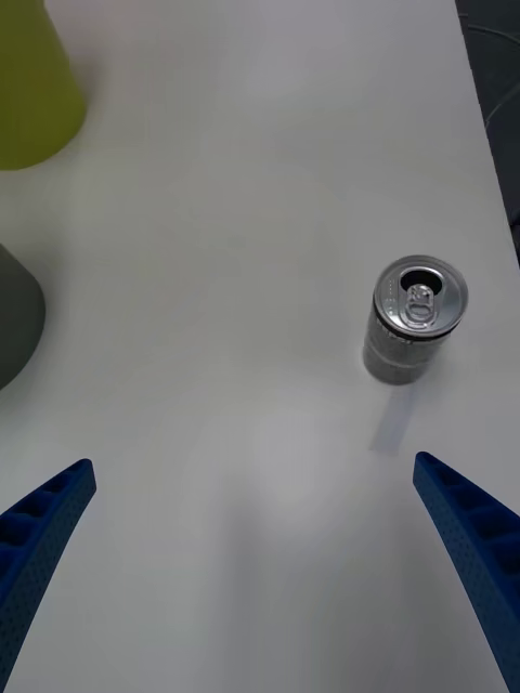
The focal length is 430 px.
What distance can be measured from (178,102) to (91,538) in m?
0.46

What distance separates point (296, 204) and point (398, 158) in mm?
107

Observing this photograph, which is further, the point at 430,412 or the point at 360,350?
the point at 360,350

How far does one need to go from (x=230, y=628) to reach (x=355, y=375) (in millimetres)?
205

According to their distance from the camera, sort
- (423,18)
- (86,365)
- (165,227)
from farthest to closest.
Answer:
(423,18) → (165,227) → (86,365)

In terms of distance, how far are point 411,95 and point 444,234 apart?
16.9 centimetres

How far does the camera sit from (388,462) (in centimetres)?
31.4

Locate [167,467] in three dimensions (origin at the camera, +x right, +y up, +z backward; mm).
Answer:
(-73, -95, -342)

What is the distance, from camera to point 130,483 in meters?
0.34

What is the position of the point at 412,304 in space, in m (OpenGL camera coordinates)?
(0.089, 0.025, -0.245)

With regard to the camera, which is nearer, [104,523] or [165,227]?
[104,523]

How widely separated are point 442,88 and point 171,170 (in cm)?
28.9

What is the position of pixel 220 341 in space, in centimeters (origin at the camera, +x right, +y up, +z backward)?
(-3.3, 0.6, -37.2)

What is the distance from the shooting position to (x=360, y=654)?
277mm

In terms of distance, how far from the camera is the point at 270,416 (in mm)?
341

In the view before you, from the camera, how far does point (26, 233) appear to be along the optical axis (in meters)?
0.46

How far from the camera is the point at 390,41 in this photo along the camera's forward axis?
1.509 feet

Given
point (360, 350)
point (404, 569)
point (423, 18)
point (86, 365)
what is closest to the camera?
point (404, 569)

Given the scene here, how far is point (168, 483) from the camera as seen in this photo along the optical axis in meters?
0.34

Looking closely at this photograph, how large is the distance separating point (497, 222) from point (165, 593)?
15.88 inches

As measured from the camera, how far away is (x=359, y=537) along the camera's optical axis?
0.30 metres

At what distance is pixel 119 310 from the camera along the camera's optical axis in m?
0.40
